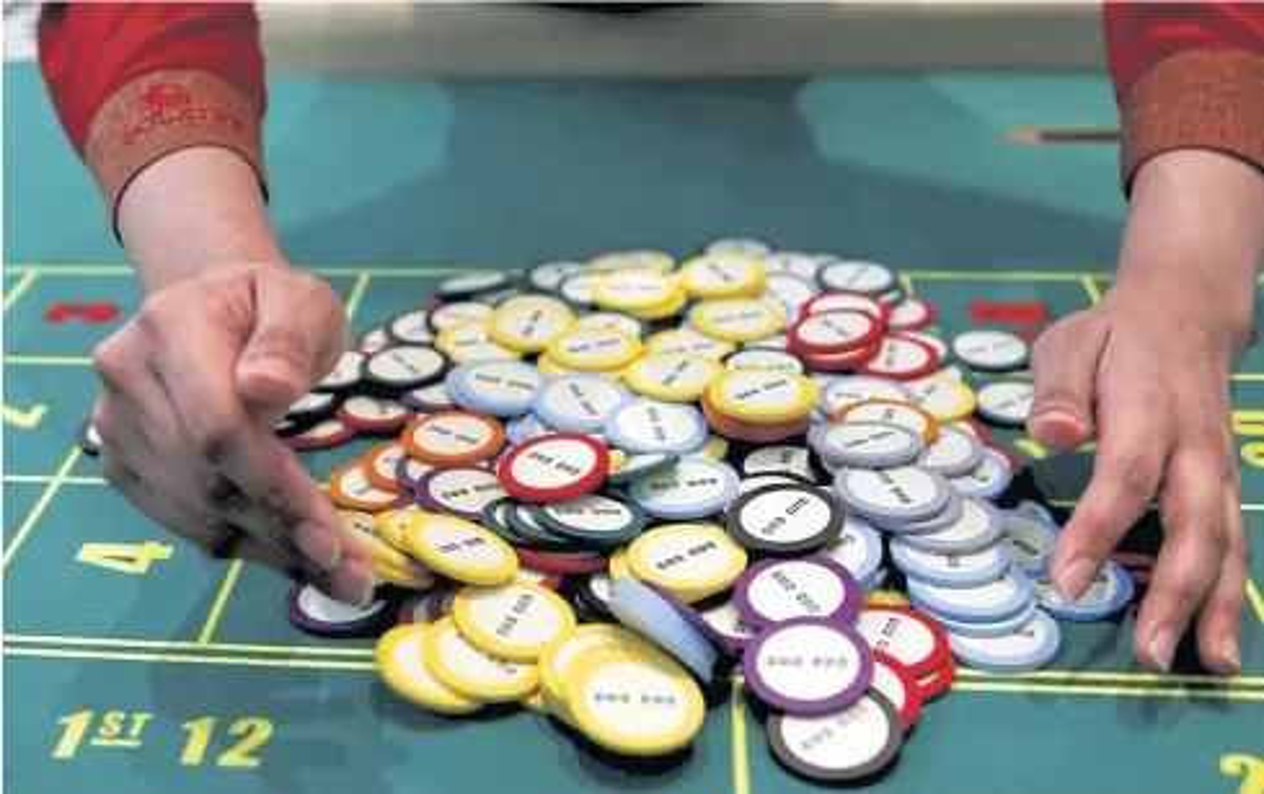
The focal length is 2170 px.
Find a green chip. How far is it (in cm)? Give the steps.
Pixel: (593, 518)
Edge pixels: (531, 510), (644, 523)
Size in pixels = √((644 - 531)² + (523 - 510)²) = 114 px
Physical size ≈ 3.7 cm
Distance = focal length × physical size / size in pixels = 2170 × 3.7 / 114 = 70.4 cm
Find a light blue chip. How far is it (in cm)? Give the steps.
Pixel: (975, 598)
Edge pixels: (913, 601), (1032, 596)
Size in pixels = √((1032 - 913)² + (601 - 596)²) = 119 px
Physical size ≈ 3.8 cm
Distance = focal length × physical size / size in pixels = 2170 × 3.8 / 119 = 69.3 cm
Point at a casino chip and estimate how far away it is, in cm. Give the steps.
Pixel: (838, 740)
Edge pixels: (771, 748), (903, 733)
Size in pixels = √((903 - 771)² + (748 - 733)²) = 133 px
Physical size ≈ 3.9 cm
Distance = focal length × physical size / size in pixels = 2170 × 3.9 / 133 = 63.6 cm
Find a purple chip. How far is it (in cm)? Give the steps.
Pixel: (810, 665)
Edge pixels: (743, 668), (872, 665)
Size in pixels = √((872 - 743)² + (668 - 665)²) = 129 px
Physical size ≈ 3.9 cm
Distance = focal length × physical size / size in pixels = 2170 × 3.9 / 129 = 65.6 cm
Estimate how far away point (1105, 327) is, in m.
0.71
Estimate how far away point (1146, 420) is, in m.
0.67
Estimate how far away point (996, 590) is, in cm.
69.6
